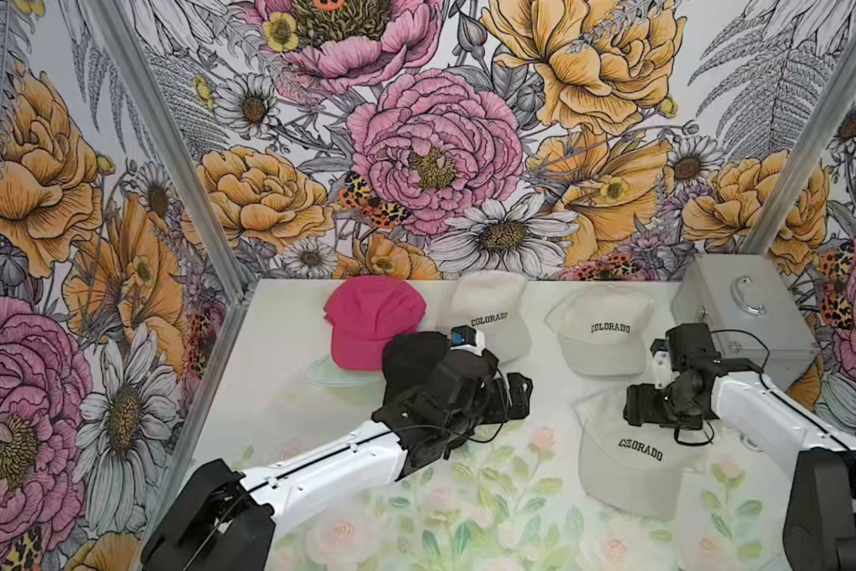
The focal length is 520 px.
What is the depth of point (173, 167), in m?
0.99
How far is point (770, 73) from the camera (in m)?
0.91
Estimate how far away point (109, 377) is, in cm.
82.6
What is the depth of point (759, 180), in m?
1.07
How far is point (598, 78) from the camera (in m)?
0.91
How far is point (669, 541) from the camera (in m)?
0.87
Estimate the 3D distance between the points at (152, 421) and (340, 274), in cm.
50.9
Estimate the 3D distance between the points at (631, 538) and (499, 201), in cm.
69.1
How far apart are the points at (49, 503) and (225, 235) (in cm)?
63.7
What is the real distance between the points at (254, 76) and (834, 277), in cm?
109.1
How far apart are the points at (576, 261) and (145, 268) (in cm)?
88.7
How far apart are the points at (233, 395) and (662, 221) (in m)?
0.97
